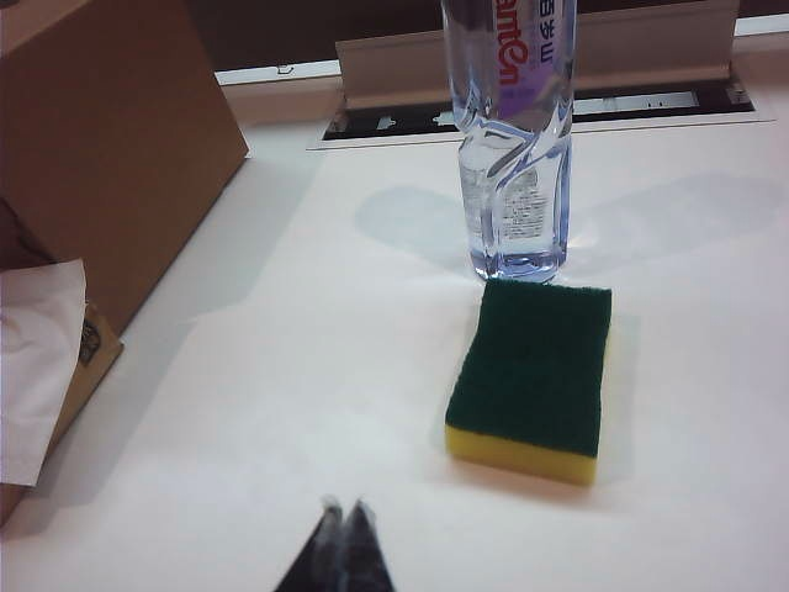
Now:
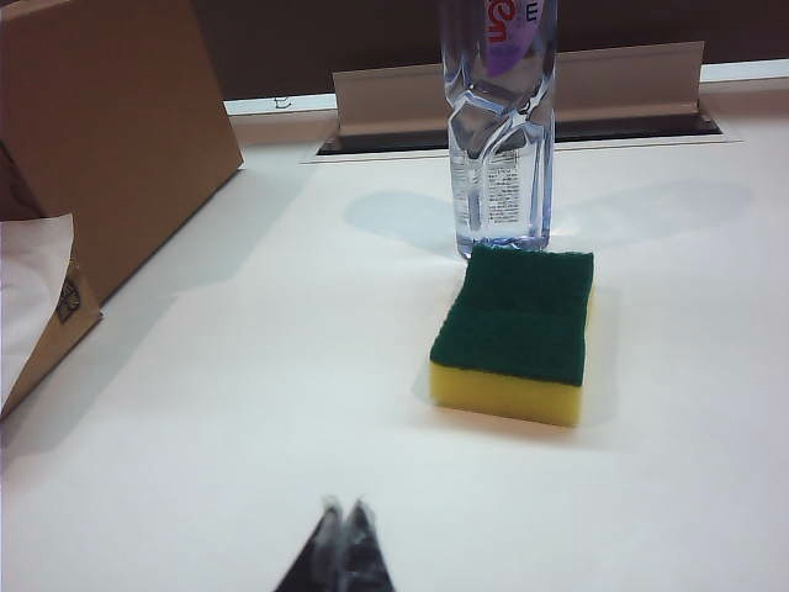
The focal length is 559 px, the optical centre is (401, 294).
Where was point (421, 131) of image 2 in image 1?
[431, 102]
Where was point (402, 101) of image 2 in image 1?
[410, 71]
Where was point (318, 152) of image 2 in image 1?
[325, 135]
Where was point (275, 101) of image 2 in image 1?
[275, 69]
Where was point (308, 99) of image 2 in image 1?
[311, 66]
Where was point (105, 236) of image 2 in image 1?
[117, 264]
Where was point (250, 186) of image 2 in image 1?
[258, 180]
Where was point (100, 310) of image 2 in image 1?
[120, 339]
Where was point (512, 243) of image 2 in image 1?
[529, 262]
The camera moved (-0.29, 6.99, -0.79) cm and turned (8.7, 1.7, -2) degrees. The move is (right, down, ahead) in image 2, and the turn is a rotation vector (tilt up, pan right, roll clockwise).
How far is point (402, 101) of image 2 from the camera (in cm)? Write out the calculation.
In image 1: (410, 71)
Lens distortion: small
With the camera's turn undone = (410, 71) rotated by (-8.7, -1.7, 2) degrees = (399, 165)
Parallax in y = 165 - 101 = 64 px
Pixels from centre = 165 - 294 = -129 px
Depth = (focal length * move down - pixels from centre * move ahead) / parallax = (559 * 6.99 - (-129) * (-0.79)) / 64 = (3907.41 - 101.91) / 64 = 3805.5 / 64 = 59.5 cm
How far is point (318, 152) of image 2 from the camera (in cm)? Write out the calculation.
In image 1: (325, 135)
Lens distortion: small
With the camera's turn undone = (325, 135) rotated by (-8.7, -1.7, 2) degrees = (315, 220)
Parallax in y = 220 - 152 = 68 px
Pixels from centre = 220 - 294 = -74 px
Depth = (focal length * move down - pixels from centre * move ahead) / parallax = (559 * 6.99 - (-74) * (-0.79)) / 68 = (3907.41 - 58.46) / 68 = 3848.95 / 68 = 56.6 cm
